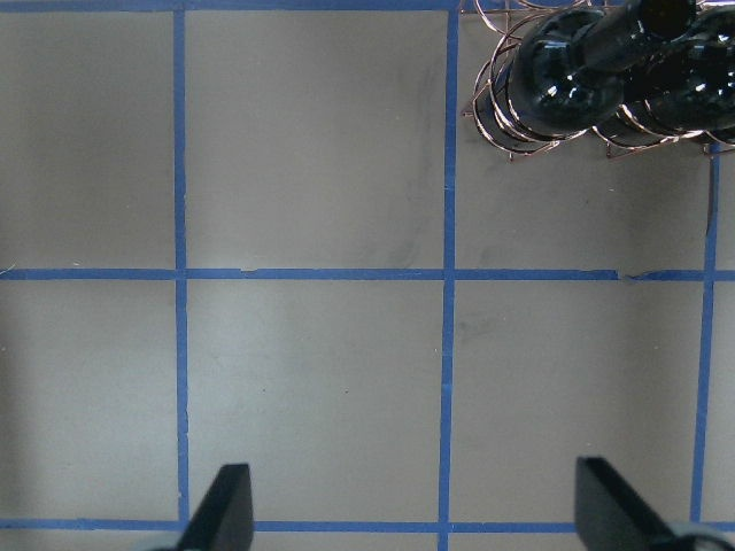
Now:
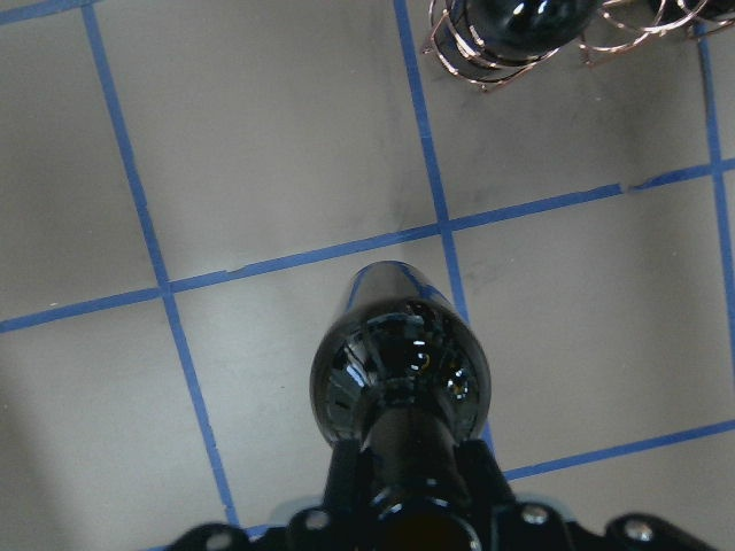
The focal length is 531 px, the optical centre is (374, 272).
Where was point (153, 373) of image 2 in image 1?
[148, 349]
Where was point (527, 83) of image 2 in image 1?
[551, 161]
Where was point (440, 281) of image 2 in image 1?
[434, 324]
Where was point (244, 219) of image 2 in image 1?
[268, 226]
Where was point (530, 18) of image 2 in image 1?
[560, 100]
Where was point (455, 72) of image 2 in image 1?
[488, 137]
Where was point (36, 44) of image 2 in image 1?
[125, 32]
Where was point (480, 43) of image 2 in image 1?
[515, 114]
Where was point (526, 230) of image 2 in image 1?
[523, 294]
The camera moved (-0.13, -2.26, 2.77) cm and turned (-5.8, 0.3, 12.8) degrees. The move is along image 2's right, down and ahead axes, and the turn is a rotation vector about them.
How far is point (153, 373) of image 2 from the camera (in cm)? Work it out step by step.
In image 1: (148, 349)
Lens distortion: small
With the camera's turn undone = (148, 349) rotated by (5.8, -0.3, -12.8) degrees = (164, 343)
Shift in y = 343 - 373 = -30 px
Pixels from centre = 343 - 272 = 71 px
Depth = (focal length * move down - pixels from centre * move ahead) / shift = (531 * (-2.26) - 71 * 2.77) / (-30) = (-1200.06 - 196.67) / (-30) = -1396.73 / (-30) = 46.6 cm
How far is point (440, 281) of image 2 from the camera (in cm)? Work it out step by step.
In image 1: (434, 324)
Lens distortion: small
With the camera's turn undone = (434, 324) rotated by (5.8, -0.3, -12.8) degrees = (435, 256)
Shift in y = 256 - 281 = -25 px
Pixels from centre = 256 - 272 = -16 px
Depth = (focal length * move down - pixels from centre * move ahead) / shift = (531 * (-2.26) - (-16) * 2.77) / (-25) = (-1200.06 - (-44.32)) / (-25) = -1155.74 / (-25) = 46.2 cm
